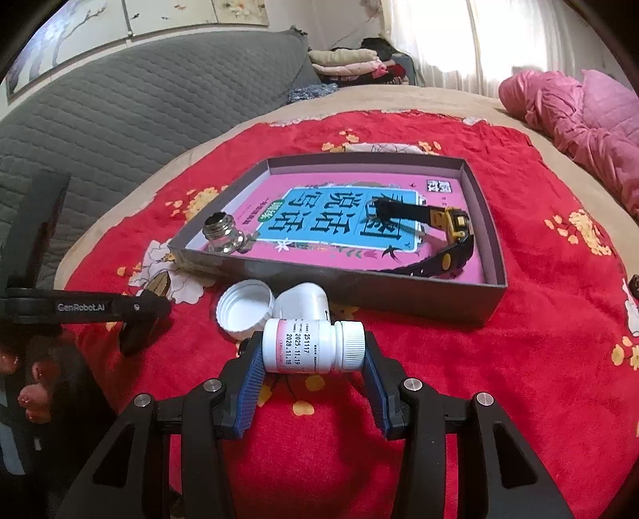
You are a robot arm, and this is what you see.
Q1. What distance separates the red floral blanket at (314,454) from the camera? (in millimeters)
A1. I'd estimate 108 mm.

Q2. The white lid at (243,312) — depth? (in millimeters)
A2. Looks like 193 mm.

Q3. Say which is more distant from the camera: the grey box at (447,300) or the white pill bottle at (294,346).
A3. The grey box is further away.

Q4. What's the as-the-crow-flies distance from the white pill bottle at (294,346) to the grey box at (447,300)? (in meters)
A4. 0.101 m

